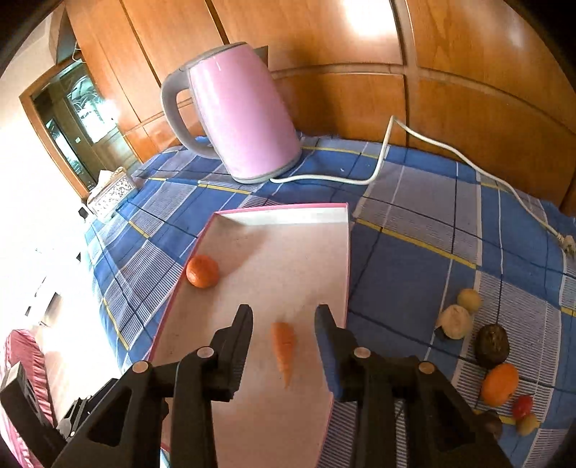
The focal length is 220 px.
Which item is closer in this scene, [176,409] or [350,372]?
[176,409]

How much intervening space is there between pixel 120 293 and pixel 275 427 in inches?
13.11

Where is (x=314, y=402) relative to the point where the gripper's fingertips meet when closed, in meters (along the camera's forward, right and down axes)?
(0.024, 0.025, 0.090)

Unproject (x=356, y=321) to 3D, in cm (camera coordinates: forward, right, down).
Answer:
(19.3, 6.9, 6.6)

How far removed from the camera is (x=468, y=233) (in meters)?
0.209

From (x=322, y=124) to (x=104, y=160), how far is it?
4597mm

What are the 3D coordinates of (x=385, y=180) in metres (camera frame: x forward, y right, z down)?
(0.296, 0.154, -0.106)

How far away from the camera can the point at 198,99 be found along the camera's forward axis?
269 mm

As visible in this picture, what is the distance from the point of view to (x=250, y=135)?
0.307 meters

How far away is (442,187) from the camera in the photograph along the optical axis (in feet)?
0.852

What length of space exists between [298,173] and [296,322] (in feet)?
0.815

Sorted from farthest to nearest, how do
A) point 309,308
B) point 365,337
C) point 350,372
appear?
point 309,308, point 365,337, point 350,372

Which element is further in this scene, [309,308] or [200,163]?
[200,163]

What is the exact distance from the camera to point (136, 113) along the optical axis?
29.57 inches

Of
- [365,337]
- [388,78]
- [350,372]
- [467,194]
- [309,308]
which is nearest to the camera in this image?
[350,372]

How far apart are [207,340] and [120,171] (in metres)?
0.639

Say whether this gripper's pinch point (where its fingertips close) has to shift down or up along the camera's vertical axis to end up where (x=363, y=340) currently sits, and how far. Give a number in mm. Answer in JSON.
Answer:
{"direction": "down", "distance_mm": 44}

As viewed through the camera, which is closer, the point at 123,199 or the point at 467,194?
the point at 467,194

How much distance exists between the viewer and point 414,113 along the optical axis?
28.6 centimetres

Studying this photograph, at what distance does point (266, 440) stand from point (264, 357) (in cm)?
8.3

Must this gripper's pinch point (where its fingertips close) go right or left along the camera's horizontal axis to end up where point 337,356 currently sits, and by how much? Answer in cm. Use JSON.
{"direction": "right", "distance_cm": 1.9}

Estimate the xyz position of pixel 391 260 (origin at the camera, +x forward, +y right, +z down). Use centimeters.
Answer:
(22.1, 11.8, 1.0)

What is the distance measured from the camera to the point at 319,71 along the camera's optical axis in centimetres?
31.8

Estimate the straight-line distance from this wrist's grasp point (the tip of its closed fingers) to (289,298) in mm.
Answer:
94

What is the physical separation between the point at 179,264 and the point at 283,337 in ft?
0.660

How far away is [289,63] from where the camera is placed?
1.078 ft

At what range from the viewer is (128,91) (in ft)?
2.063
